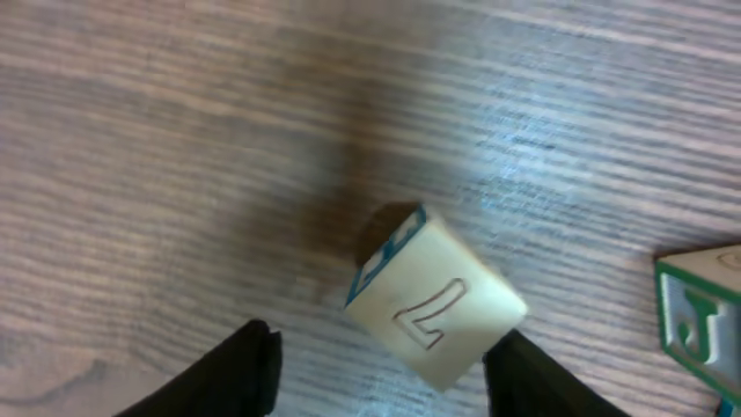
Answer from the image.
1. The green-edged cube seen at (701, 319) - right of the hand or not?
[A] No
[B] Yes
[B]
